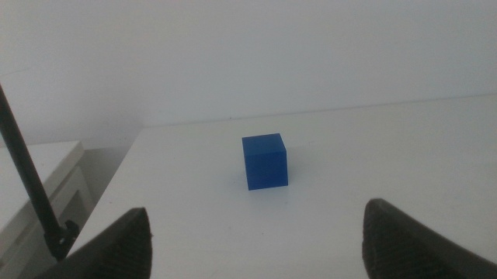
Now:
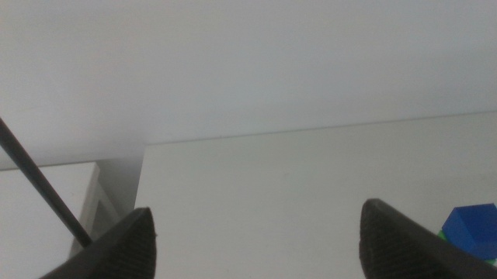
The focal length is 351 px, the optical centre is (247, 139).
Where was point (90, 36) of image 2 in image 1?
out of view
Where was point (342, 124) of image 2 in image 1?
[367, 105]
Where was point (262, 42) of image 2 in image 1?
out of view
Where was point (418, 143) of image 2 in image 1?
[465, 115]
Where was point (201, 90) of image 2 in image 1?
[203, 47]
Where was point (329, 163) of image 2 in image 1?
[356, 133]
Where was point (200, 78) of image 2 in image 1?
[203, 30]
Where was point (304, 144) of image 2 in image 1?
[323, 120]
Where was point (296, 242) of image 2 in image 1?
[316, 199]
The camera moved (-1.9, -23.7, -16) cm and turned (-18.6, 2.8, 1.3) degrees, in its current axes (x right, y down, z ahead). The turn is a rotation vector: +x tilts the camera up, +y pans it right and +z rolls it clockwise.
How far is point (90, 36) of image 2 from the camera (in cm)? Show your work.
In image 1: out of view, so can't triangulate
Estimated depth: about 56.8 cm
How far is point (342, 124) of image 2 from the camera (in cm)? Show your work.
In image 1: (367, 105)
Lens distortion: small
Corrected for the turn = (367, 105) rotated by (18.6, -2.8, -1.3) degrees = (356, -20)
Disparity in y = -20 - 124 = -144 px
Pixels from centre = -20 - 139 = -159 px
Depth = (focal length * move down - pixels from centre * move ahead) / disparity = (351 * (-23.7) - (-159) * (-16)) / (-144) = (-8318.7 - 2544) / (-144) = -10862.7 / (-144) = 75.4 cm
